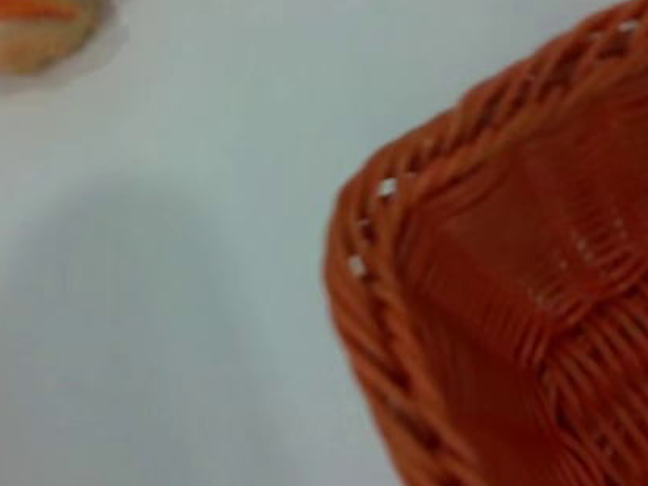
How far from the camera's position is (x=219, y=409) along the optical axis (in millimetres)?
286

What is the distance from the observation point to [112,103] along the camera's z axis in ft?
1.131

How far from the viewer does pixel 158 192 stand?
1.062 ft

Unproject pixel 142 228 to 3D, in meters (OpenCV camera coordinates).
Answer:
(-0.060, -0.005, 0.319)

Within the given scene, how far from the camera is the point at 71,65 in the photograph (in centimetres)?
35.6

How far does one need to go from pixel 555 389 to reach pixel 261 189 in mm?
119

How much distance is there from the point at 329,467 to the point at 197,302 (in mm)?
68

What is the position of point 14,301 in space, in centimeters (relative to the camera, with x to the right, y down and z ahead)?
(-10.1, 1.9, 31.5)

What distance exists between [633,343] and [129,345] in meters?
0.151

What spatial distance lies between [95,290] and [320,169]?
0.083 meters

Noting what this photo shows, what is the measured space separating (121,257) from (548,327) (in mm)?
141

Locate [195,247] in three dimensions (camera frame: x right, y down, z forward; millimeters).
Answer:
(-42, 2, 312)

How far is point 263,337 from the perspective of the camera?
293 millimetres

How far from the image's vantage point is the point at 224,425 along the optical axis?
28.3 cm

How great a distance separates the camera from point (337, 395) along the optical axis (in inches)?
11.07

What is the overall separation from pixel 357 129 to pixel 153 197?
0.073 metres

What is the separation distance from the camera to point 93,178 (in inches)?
13.04

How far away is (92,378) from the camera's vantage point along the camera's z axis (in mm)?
298
